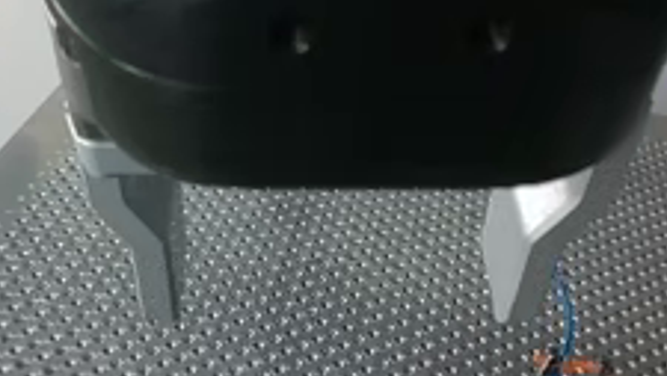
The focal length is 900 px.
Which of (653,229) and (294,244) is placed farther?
(653,229)

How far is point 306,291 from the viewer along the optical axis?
0.70m

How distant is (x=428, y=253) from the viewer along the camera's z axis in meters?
0.77

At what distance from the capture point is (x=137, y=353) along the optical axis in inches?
24.38

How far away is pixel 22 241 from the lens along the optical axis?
0.70m

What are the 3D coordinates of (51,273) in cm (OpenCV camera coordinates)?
(-21.6, 6.5, 67.5)

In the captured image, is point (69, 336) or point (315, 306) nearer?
point (69, 336)

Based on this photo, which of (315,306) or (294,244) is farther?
(294,244)

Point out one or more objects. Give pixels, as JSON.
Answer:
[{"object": "clip", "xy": [567, 368]}]

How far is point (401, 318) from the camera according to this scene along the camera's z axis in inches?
27.27

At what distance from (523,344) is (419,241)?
0.448 feet

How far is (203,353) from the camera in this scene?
629 mm

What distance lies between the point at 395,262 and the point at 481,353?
4.55 inches

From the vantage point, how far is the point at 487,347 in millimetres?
679

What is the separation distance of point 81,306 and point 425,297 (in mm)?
268

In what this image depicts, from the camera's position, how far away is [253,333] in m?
0.66

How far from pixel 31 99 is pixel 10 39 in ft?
0.41

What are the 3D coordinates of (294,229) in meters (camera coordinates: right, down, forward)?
(-0.033, 0.036, 0.770)
